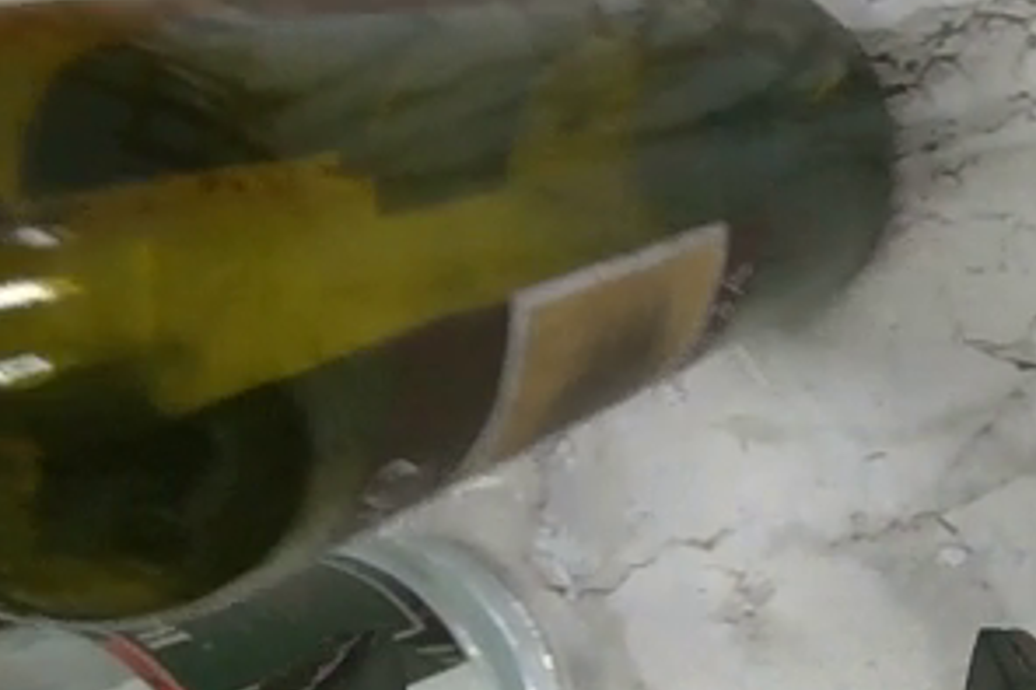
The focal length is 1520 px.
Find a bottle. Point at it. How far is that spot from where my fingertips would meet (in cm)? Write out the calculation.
Where the fingertips would meet: pixel (689, 665), depth ≈ 14.9 cm
Bottle: pixel (204, 267), depth ≈ 15.7 cm
Ahead = object depth − fingertip depth = 15.7 − 14.9 = 0.8 cm
Right of the fingertips ≈ -5.1 cm
Down from the fingertips ≈ -4.0 cm
Straight-line distance = √(ahead² + right² + down²) = √(0.8² + (-5.1)² + (-4.0)²) = 6.5 cm
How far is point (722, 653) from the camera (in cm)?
35.8
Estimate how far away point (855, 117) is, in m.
0.291
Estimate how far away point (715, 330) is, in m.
0.253
